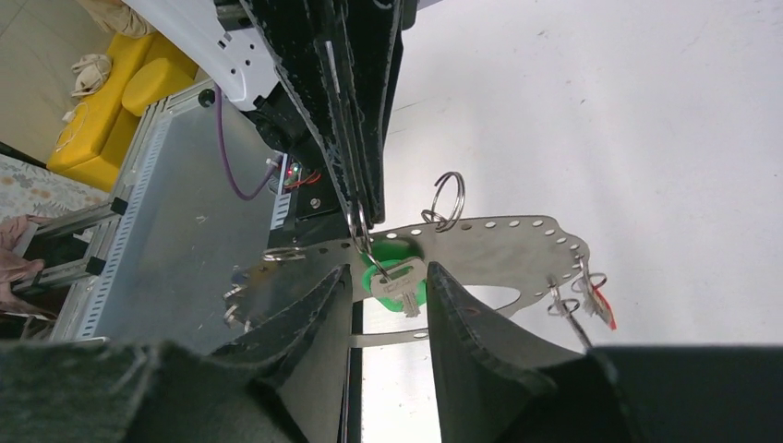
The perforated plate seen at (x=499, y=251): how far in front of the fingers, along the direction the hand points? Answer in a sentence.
Depth-wise, along the approach, the perforated plate seen at (x=499, y=251) lies in front of the fingers by 0.4 inches.
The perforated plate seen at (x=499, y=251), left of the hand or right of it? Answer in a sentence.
To bring the tool in line with the perforated plate seen at (x=499, y=251), nudge it right.
